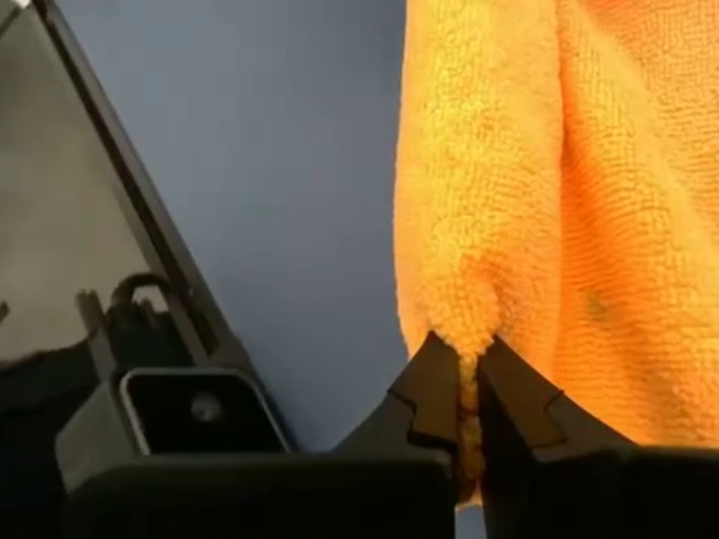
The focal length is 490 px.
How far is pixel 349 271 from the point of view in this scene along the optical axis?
0.153 m

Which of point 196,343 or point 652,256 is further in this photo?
point 196,343

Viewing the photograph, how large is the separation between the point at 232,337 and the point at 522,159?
4.39 inches

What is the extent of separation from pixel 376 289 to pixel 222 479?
0.365ft

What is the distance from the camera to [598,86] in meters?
0.123

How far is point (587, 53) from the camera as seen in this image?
0.417 feet

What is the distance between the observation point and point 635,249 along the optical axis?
0.110 meters

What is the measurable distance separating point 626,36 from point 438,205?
0.084 metres

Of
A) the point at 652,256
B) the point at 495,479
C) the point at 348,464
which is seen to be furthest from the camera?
the point at 652,256

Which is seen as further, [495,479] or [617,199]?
[617,199]

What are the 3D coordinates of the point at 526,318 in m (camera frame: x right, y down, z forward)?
(0.036, 0.010, 0.101)

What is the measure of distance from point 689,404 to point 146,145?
0.757 ft

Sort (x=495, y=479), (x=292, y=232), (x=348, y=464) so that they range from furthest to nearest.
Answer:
(x=292, y=232)
(x=495, y=479)
(x=348, y=464)

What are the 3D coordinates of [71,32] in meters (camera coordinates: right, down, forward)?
(-0.169, -0.141, 0.302)

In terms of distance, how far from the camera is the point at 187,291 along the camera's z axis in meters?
0.187

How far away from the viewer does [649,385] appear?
104 mm

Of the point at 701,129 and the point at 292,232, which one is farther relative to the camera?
the point at 292,232

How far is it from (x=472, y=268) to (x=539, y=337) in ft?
0.076

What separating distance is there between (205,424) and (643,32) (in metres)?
0.158

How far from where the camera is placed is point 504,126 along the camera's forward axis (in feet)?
0.356

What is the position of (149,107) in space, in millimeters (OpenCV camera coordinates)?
(-98, -77, 238)

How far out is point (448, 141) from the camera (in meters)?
0.108

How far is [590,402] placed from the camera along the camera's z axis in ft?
0.359
